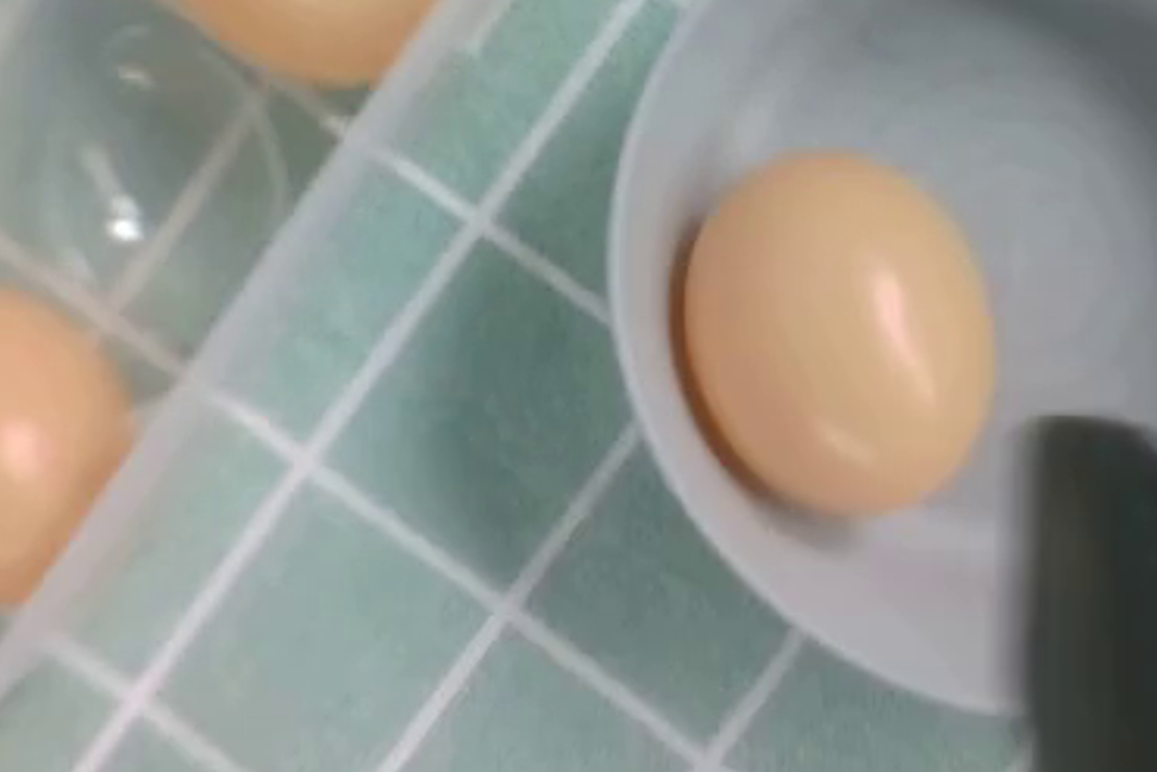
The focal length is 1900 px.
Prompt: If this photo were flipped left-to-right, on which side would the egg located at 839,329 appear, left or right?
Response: left

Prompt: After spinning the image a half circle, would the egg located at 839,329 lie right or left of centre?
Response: left

